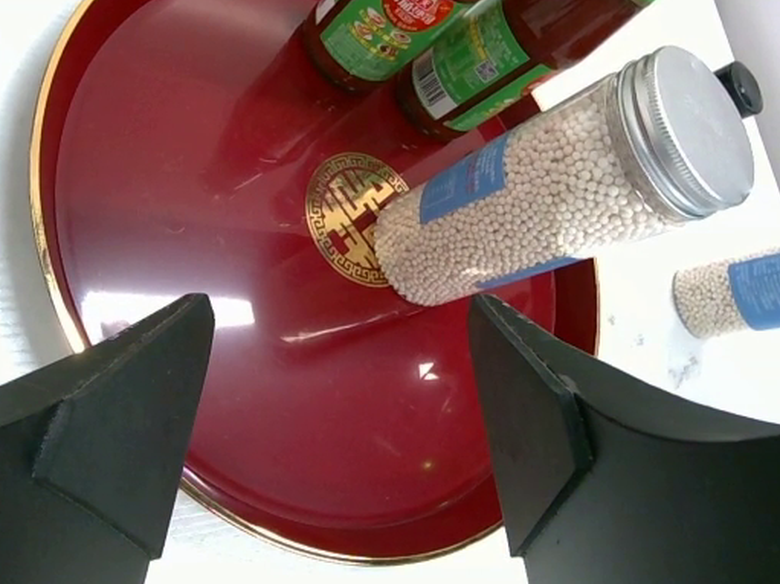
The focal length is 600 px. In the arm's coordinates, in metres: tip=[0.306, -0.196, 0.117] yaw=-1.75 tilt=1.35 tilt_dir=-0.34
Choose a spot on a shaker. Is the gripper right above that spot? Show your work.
Shaker: pixel (551, 180)
Going straight down, the gripper lands at: (193, 373)
Error right in the picture ≈ 0.080 m
Error up in the picture ≈ 0.057 m
Picture right, in the arm's axes = (cos(yaw), sin(yaw)) = (cos(-1.75), sin(-1.75)) = (-0.178, -0.984)
Picture up, in the arm's axes = (-sin(yaw), cos(yaw)) = (0.984, -0.178)
Move = error right × picture right + error up × picture up = 0.080 × (-0.178, -0.984) + 0.057 × (0.984, -0.178) = (0.042, -0.089) m
Target = tip + move = (0.306, -0.196) + (0.042, -0.089) = (0.348, -0.285) m
Length of the move = √(0.042² + (-0.089)²) = 0.098 m
Lined up (within 0.02 m)? 0.098 ≥ 0.02, so no
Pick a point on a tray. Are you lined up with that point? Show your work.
Tray: pixel (52, 250)
Going straight down, the gripper lands at: (193, 373)
Error right in the picture ≈ -0.058 m
Error up in the picture ≈ 0.031 m
Picture right, in the arm's axes = (cos(yaw), sin(yaw)) = (cos(-1.75), sin(-1.75)) = (-0.178, -0.984)
Picture up, in the arm's axes = (-sin(yaw), cos(yaw)) = (0.984, -0.178)
Move = error right × picture right + error up × picture up = -0.058 × (-0.178, -0.984) + 0.031 × (0.984, -0.178) = (0.041, 0.052) m
Target = tip + move = (0.306, -0.196) + (0.041, 0.052) = (0.347, -0.144) m
Length of the move = √(0.041² + 0.052²) = 0.066 m
Lined up (within 0.02 m)? 0.066 ≥ 0.02, so no
